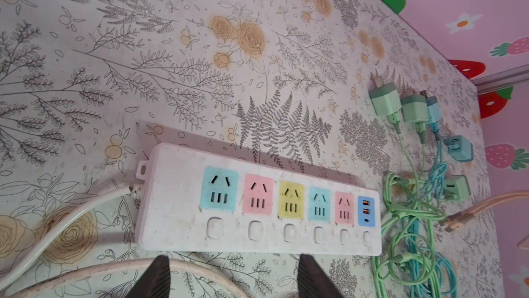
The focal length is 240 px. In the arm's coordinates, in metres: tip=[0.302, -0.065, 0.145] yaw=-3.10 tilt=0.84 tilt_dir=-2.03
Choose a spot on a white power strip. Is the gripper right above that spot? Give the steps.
White power strip: at (258, 214)
Spot straight below the gripper: (168, 234)
Gap right in the image ~ 0.085 m
Gap up in the image ~ 0.009 m
Image right, in the arm's axes = (cos(yaw), sin(yaw)) = (cos(-3.10), sin(-3.10)) = (-0.999, -0.042)
Image up, in the arm's axes = (-sin(yaw), cos(yaw)) = (0.042, -0.999)
Move = gap right * image right + gap up * image up = 0.085 * (-0.999, -0.042) + 0.009 * (0.042, -0.999) = (-0.085, -0.013) m
Target = tip + move = (0.302, -0.065) + (-0.085, -0.013) = (0.217, -0.078) m
Distance to move = sqrt((-0.085)**2 + (-0.013)**2) = 0.086 m
Lined up (within 0.02 m)? 0.086 >= 0.02, so no
